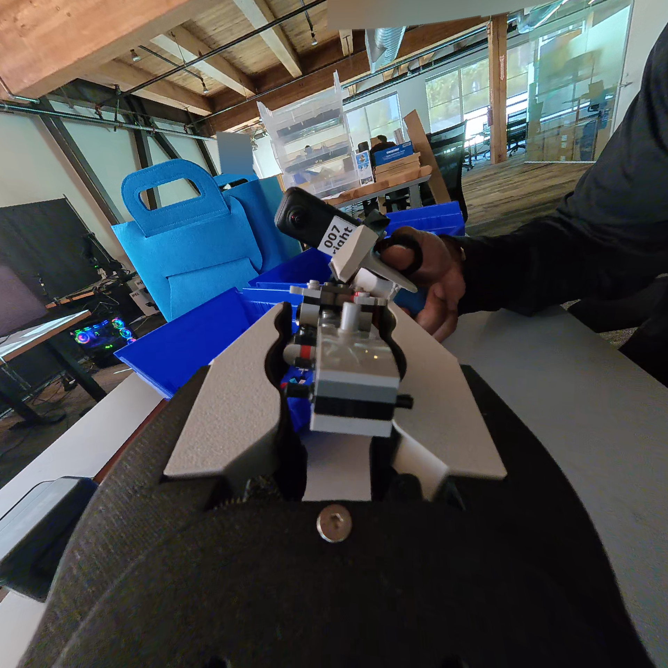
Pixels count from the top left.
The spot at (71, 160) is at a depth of 3.92 meters.
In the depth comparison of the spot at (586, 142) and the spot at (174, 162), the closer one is the spot at (174, 162).
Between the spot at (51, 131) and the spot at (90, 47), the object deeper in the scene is the spot at (51, 131).
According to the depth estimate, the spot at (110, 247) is 4.20 meters from the camera.
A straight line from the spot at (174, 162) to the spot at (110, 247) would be 4.95 meters long.
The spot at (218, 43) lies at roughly 4.61 meters from the camera.
